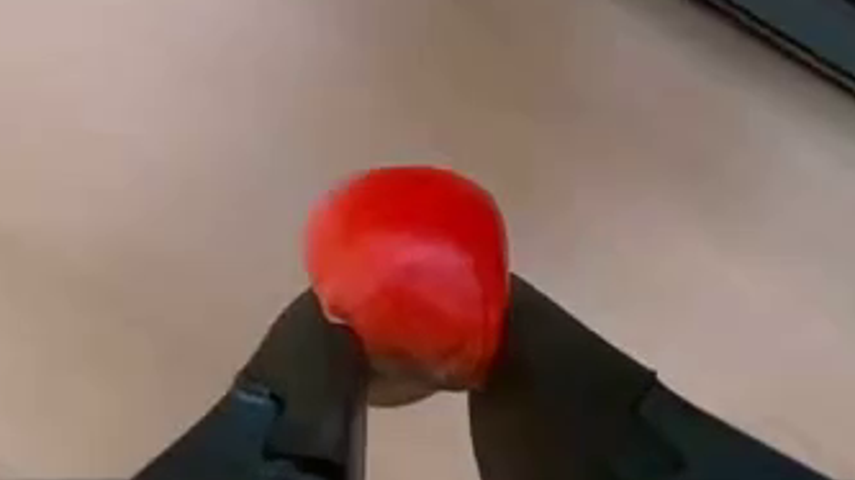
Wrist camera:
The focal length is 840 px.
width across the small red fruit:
2.3 centimeters.
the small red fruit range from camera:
8.9 centimeters.
